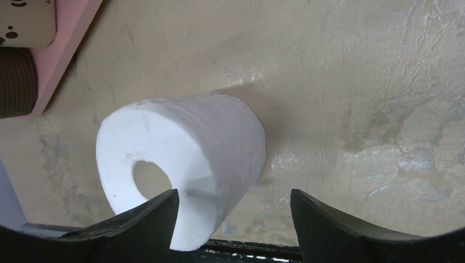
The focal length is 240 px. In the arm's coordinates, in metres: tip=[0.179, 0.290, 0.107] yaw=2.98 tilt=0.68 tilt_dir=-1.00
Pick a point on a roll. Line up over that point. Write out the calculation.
Roll: pixel (196, 134)
Spot straight below the gripper: (280, 149)
Gap right in the picture ≈ -0.025 m
Gap up in the picture ≈ 0.034 m
Picture right, in the arm's axes = (cos(yaw), sin(yaw)) = (cos(2.98), sin(2.98)) = (-0.987, 0.161)
Picture up, in the arm's axes = (-sin(yaw), cos(yaw)) = (-0.161, -0.987)
Move = gap right × picture right + gap up × picture up = -0.025 × (-0.987, 0.161) + 0.034 × (-0.161, -0.987) = (0.019, -0.038) m
Target = tip + move = (0.179, 0.290) + (0.019, -0.038) = (0.198, 0.252) m
Distance to move = √(0.019² + (-0.038)²) = 0.042 m
Lined up before the move (within 0.02 m)? 0.042 ≥ 0.02, so no
